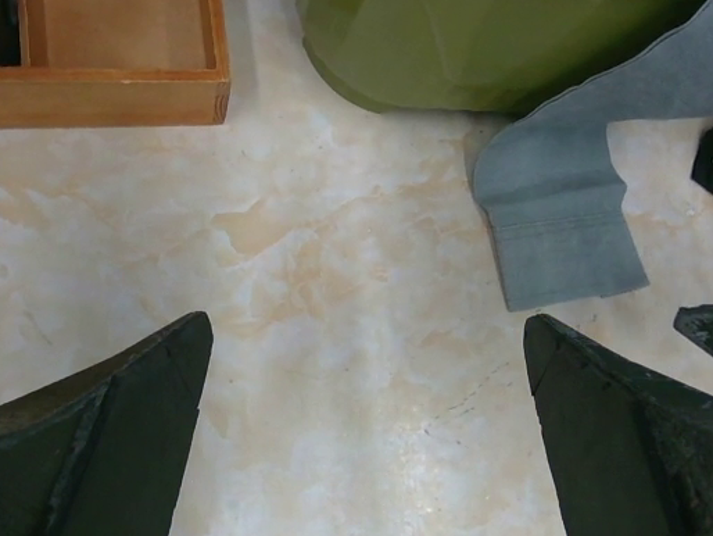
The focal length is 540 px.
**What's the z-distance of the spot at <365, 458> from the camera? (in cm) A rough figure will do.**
It's 30 centimetres away.

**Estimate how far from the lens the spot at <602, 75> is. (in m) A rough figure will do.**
That's 0.24 metres.

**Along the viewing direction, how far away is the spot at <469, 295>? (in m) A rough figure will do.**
0.33 metres.

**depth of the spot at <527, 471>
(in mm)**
Looks like 322 millimetres.

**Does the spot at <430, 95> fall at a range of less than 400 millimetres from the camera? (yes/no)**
Yes.

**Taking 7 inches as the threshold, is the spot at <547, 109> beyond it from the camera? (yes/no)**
Yes.

